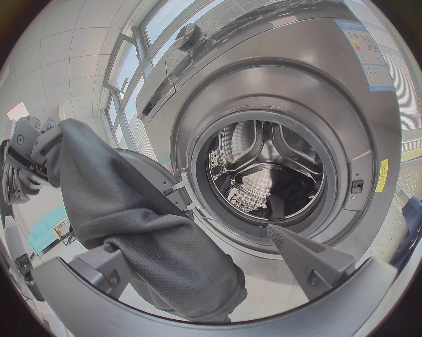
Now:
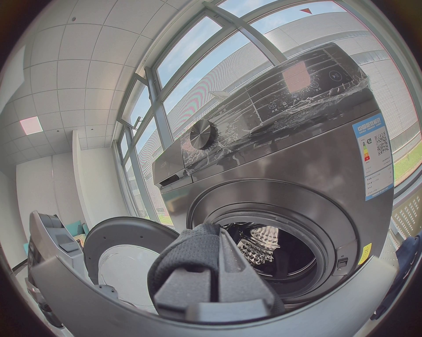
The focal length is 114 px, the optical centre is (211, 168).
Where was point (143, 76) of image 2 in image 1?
[130, 35]
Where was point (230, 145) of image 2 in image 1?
[214, 35]
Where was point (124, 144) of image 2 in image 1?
[113, 110]
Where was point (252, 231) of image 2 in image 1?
[244, 179]
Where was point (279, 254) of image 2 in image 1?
[273, 199]
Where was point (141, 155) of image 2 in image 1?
[131, 119]
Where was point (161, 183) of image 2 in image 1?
[144, 112]
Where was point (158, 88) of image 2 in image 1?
[146, 46]
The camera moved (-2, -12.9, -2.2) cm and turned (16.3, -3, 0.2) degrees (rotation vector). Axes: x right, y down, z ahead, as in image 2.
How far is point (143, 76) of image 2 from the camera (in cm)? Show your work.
Same point in image 1: (130, 35)
Lens distortion: too large to triangulate
Depth by eye ≈ 154.9 cm
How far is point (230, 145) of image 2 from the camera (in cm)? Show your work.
Same point in image 1: (214, 35)
Lens distortion: too large to triangulate
Depth by eye ≈ 18.6 cm
